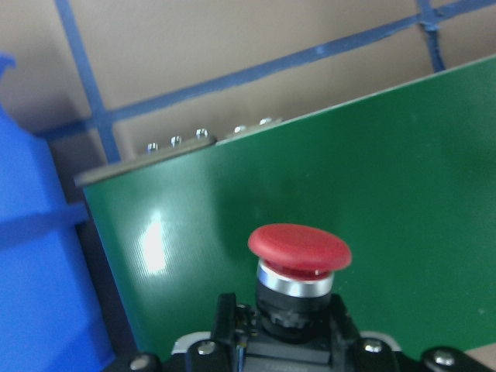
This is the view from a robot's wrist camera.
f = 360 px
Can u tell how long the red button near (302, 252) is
Around 4.0 centimetres long.
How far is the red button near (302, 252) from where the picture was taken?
It's 13.3 centimetres away.
